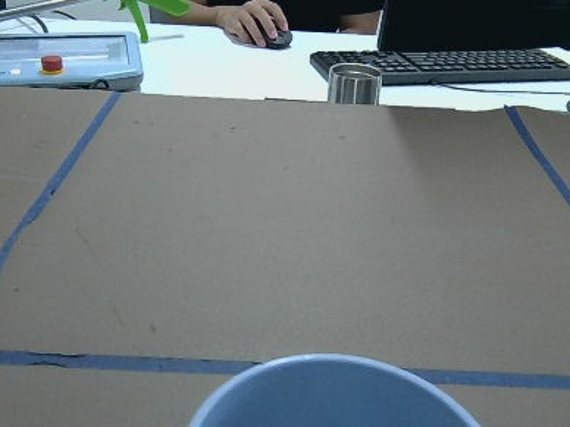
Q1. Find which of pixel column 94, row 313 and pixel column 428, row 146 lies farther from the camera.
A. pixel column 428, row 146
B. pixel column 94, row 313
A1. A. pixel column 428, row 146

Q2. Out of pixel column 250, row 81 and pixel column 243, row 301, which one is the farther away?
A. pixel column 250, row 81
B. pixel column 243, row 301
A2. A. pixel column 250, row 81

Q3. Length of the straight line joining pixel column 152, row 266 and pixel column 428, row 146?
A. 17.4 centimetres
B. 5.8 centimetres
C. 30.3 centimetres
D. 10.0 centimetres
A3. C. 30.3 centimetres

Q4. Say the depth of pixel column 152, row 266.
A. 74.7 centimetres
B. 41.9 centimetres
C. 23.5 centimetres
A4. B. 41.9 centimetres

